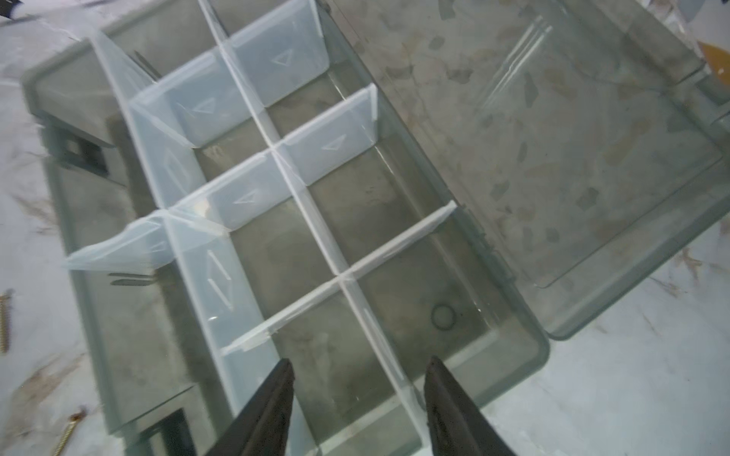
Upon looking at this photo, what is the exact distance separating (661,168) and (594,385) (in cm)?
14.1

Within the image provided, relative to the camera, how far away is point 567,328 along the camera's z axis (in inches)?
6.14

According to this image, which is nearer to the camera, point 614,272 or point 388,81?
point 614,272

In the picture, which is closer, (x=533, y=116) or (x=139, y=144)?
(x=139, y=144)

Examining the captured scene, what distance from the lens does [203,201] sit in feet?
0.47

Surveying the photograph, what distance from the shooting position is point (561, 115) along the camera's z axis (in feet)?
0.61

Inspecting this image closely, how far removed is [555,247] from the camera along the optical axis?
167 mm

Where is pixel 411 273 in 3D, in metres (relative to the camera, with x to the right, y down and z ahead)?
(0.034, 0.029, 0.170)

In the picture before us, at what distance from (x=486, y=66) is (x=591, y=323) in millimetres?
182

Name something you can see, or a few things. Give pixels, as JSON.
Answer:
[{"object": "clear dividers", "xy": [276, 55]}]

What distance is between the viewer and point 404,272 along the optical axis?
17.1cm

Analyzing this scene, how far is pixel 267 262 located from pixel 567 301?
0.20 meters

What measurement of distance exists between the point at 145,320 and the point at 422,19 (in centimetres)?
30.2

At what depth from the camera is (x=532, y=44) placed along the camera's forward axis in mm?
200

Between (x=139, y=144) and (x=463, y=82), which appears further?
(x=463, y=82)

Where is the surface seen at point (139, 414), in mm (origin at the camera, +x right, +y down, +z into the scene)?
(-112, 89, 130)

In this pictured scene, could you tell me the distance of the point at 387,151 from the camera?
19.2cm

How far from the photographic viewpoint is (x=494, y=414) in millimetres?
150
